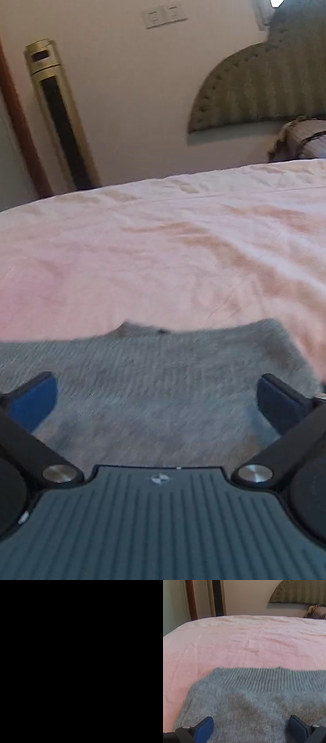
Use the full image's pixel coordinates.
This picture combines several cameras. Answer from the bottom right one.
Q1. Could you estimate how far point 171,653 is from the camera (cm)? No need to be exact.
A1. About 36 cm.

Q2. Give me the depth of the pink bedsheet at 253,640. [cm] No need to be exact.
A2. About 39 cm.

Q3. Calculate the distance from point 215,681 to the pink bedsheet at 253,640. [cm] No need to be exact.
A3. About 20 cm.

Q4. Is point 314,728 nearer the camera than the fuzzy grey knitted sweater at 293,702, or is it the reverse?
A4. Point 314,728.

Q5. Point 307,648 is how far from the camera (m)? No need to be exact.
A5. About 0.34 m.

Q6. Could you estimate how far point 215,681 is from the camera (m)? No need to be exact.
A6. About 0.21 m.

